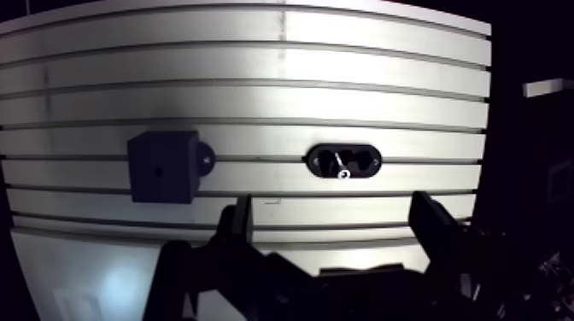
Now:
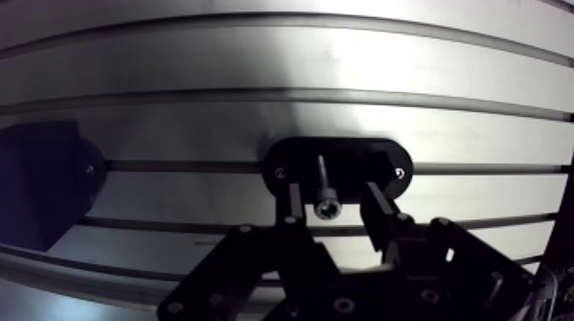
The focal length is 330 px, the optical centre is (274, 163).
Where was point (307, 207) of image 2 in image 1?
[329, 179]
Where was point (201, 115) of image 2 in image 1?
[274, 131]
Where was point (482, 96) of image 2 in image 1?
[421, 121]
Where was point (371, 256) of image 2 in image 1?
[365, 209]
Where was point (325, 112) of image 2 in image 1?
[337, 131]
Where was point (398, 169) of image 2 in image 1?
[374, 160]
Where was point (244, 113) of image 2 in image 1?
[297, 131]
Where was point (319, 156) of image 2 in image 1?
[336, 153]
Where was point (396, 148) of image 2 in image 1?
[373, 149]
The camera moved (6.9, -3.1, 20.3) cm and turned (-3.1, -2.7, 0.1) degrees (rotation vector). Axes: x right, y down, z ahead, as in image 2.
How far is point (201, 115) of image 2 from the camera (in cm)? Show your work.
Match in image 1: (274, 131)
Lens distortion: small
Corrected for the turn = (274, 131) rotated by (3.1, 2.7, -0.1) degrees = (290, 113)
Disparity in x = 290 - 201 = 89 px
Pixels from centre = 290 - 274 = 16 px
Depth = (focal length * move right - pixels from centre * move ahead) / disparity = (330 * 6.9 - 16 * 20.3) / 89 = (2277 - 324.8) / 89 = 1952.2 / 89 = 21.9 cm
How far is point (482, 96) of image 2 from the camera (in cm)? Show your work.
Match in image 1: (421, 121)
Lens distortion: too large to triangulate
Depth ≈ 20.5 cm
